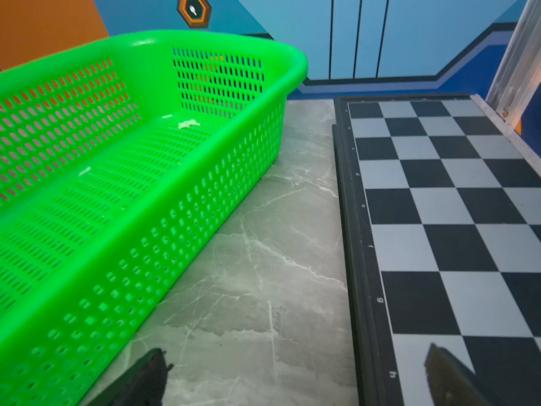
Measured sideways from the fingers, the position of the chessboard located at [481, 225] is 13 cm to the right.
In its own frame, the gripper should go toward the green basket located at [48, 101] by 27 cm to the left and 6 cm up.
